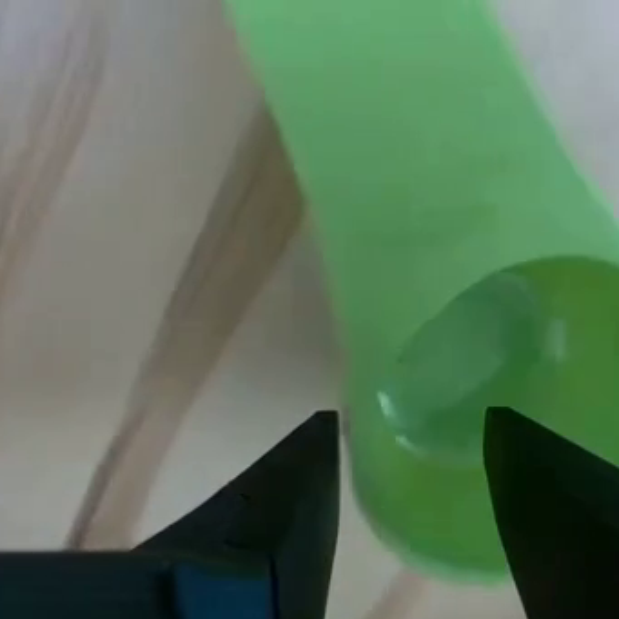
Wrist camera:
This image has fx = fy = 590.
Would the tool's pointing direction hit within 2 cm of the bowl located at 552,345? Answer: No.
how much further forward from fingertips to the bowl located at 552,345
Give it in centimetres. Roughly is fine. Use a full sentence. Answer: Looking down the gripper's axis, the fingertips are behind the bowl located at 552,345 by 4 cm.
